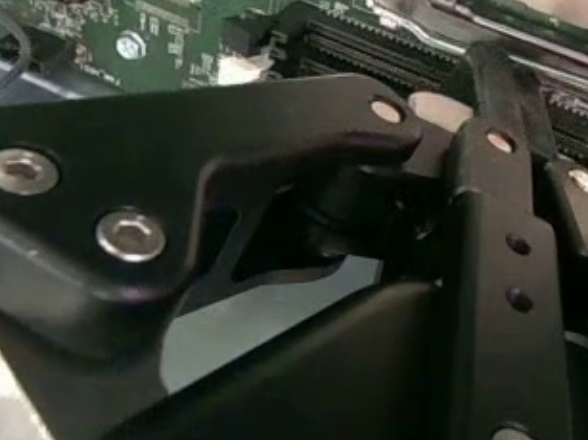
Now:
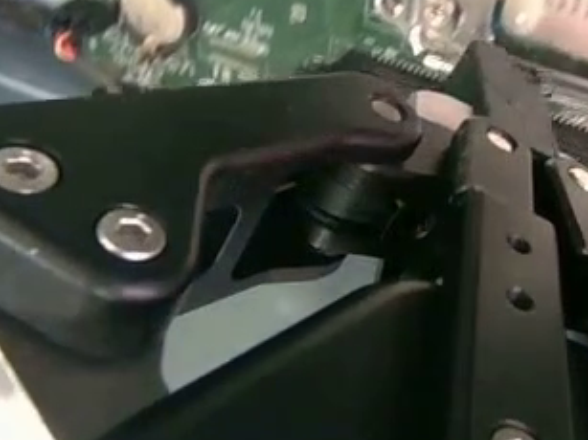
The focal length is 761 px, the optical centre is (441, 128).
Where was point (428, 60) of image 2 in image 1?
[383, 18]
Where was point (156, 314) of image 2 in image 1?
on the gripper
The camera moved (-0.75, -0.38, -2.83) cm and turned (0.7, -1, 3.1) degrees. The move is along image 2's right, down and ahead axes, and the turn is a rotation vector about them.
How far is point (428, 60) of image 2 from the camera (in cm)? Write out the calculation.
In image 1: (383, 18)
Lens distortion: small
Corrected for the turn = (383, 18) rotated by (-0.7, 1, -3.1) degrees = (391, 31)
Shift in x = 391 - 428 = -37 px
Pixels from centre = 391 - 441 = -50 px
Depth = (focal length · move right - pixels from centre · move ahead) / shift = (761 · (-0.75) - (-50) · (-2.83)) / (-37) = (-570.75 - 141.5) / (-37) = -712.25 / (-37) = 19.2 cm
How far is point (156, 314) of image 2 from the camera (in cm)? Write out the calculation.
In image 1: it moves with the camera, so can't triangulate
Depth by eye ≈ 6.9 cm
